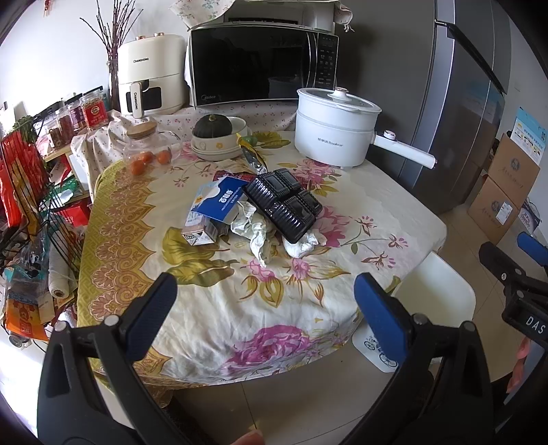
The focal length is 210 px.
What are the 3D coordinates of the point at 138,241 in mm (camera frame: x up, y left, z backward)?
(-46, 227, -329)

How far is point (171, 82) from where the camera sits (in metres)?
0.524

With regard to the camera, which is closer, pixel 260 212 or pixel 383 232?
pixel 260 212

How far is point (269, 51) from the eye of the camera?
46.1cm

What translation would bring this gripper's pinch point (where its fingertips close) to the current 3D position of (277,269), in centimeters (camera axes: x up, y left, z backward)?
(-4.5, -1.9, -17.6)

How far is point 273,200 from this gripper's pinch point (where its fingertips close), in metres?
0.170

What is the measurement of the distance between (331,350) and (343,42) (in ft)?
3.488

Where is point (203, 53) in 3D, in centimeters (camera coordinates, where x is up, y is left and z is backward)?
(43.2, 16.2, -41.9)

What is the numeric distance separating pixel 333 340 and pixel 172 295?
33.0cm

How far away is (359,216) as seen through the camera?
392 millimetres

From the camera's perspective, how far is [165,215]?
0.381 metres

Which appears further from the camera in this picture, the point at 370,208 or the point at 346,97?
the point at 346,97

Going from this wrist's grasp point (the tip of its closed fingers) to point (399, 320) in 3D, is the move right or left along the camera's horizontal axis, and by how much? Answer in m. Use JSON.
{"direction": "right", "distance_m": 0.056}

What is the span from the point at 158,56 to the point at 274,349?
0.767 meters

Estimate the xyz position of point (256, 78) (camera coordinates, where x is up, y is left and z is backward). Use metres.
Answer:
(0.398, 0.026, -0.518)

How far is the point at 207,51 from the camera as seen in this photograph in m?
0.418

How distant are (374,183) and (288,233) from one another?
0.335 meters

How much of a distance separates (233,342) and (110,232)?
0.317m

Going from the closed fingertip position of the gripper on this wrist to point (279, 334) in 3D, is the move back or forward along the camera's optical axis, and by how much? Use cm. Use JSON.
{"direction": "forward", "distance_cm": 11.3}

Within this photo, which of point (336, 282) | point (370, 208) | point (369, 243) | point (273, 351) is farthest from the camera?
point (370, 208)

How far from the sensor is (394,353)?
61 millimetres

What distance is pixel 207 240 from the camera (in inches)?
12.49

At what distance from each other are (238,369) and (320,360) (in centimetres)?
32.3

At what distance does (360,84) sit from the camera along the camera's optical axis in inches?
25.43

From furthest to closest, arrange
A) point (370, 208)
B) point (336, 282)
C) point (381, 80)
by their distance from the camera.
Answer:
point (381, 80) > point (370, 208) > point (336, 282)

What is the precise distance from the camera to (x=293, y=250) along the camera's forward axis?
302mm

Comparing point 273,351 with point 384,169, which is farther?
point 384,169
